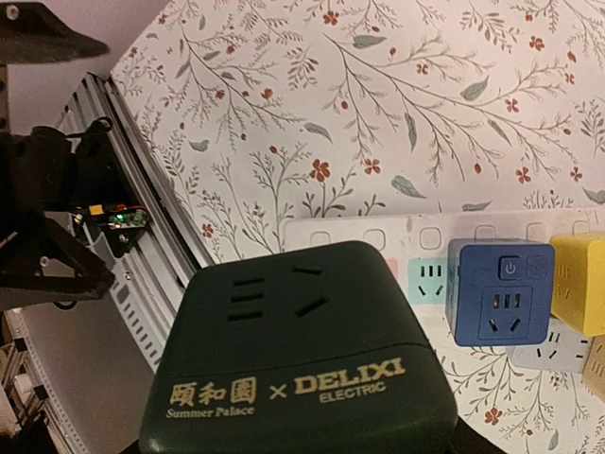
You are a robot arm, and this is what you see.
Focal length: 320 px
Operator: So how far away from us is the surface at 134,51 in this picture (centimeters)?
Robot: 37.3 centimeters
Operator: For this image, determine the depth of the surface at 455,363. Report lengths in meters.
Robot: 0.238 meters
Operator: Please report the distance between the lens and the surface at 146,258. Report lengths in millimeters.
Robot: 344 millimeters
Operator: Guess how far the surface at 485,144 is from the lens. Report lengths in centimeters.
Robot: 23.6 centimeters
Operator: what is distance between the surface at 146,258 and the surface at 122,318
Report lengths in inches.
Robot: 3.7 inches
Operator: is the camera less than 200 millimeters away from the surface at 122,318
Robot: no
